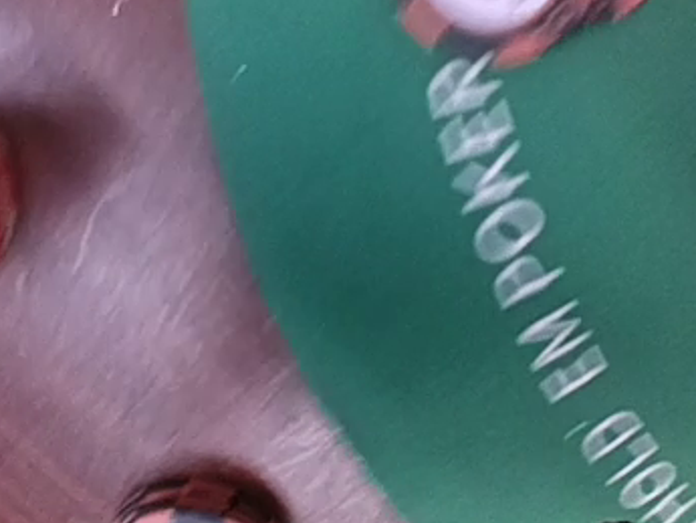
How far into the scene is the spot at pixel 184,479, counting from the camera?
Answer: 14.3 cm.
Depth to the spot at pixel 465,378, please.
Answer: 13.6 cm.
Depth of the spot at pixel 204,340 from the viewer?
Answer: 13.6 cm.
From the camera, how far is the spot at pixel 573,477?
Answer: 14.2 cm.
